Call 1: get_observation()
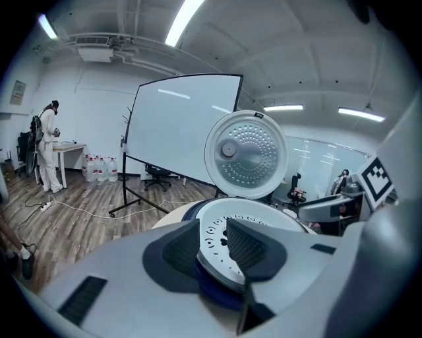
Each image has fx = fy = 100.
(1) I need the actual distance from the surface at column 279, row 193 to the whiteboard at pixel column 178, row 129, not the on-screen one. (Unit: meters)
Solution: My estimate is 3.83 m.
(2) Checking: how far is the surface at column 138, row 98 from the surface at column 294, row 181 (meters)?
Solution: 3.96 m
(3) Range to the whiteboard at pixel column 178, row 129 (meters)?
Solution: Looks like 0.74 m.
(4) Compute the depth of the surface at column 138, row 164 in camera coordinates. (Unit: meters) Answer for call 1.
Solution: That's 2.19 m.
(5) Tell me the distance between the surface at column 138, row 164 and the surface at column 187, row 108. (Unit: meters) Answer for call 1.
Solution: Around 2.25 m, point to point.
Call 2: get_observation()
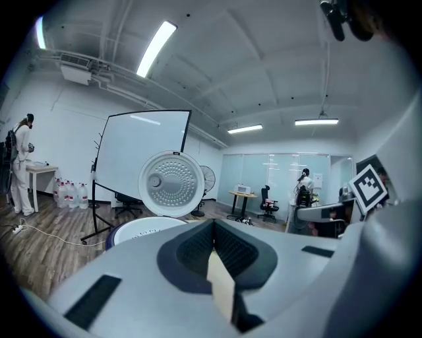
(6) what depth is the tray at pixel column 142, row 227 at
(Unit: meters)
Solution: 0.27 m.
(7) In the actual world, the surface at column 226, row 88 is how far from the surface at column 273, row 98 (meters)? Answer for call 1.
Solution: About 3.62 m apart.
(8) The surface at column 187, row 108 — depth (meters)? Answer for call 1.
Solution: Roughly 0.70 m.
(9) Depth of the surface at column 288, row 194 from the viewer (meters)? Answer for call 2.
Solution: The surface at column 288, row 194 sits about 2.79 m away.
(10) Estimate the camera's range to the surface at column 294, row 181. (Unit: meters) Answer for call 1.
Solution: Maybe 2.50 m.
